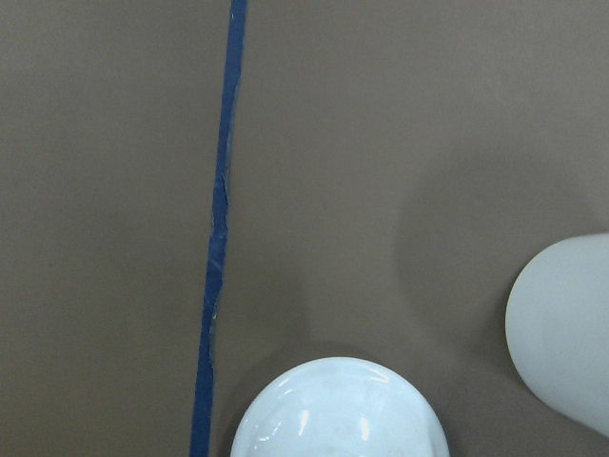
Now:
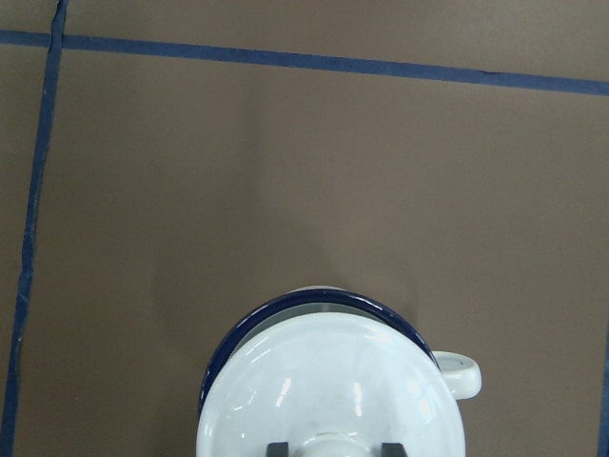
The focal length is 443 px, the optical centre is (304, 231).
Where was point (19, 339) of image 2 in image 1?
[213, 317]
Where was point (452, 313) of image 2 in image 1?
out of view
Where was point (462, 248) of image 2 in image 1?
out of view
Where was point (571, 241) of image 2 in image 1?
out of view
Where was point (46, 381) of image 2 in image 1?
[249, 369]
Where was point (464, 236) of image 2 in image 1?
out of view
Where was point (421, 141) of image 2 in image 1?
out of view
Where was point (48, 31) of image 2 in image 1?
out of view
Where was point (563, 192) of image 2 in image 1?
out of view
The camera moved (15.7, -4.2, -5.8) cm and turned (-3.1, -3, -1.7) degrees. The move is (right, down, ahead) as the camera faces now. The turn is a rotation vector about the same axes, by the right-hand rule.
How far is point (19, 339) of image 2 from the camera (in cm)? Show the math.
Match in image 1: (213, 317)
Lens distortion: small
Without the rotation = (213, 317) rotated by (3.1, 3, 1.7) degrees = (236, 289)
Parallax in x = 236 - 19 = 217 px
Pixels from centre = 236 - 304 = -68 px
Depth = (focal length * move right - pixels from centre * move ahead) / parallax = (443 * 15.7 - (-68) * (-5.8)) / 217 = (6955.1 - 394.4) / 217 = 6560.7 / 217 = 30.2 cm
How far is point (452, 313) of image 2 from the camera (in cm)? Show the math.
Match in image 1: out of view, so can't triangulate
Depth by eye ≈ 29.8 cm
